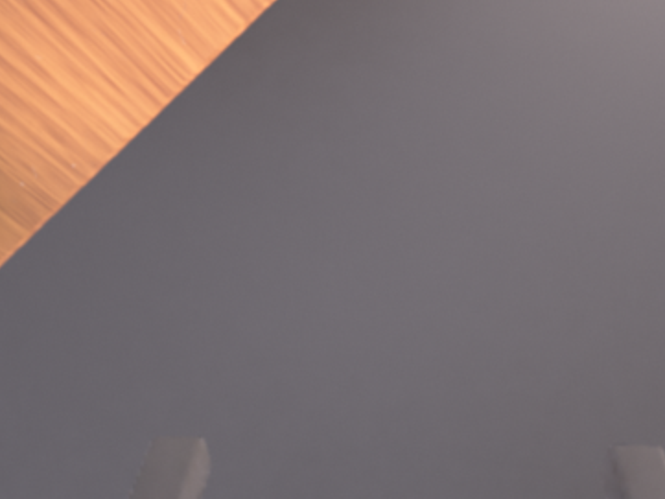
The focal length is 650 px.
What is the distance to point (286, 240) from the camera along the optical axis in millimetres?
1097

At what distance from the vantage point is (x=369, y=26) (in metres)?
0.885

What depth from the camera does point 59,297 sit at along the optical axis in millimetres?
1242

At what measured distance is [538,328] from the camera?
112.0 centimetres

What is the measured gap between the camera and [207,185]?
1062 millimetres

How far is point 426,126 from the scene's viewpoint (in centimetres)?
94.8

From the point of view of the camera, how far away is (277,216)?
1.074m

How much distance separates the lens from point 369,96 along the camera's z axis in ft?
3.078
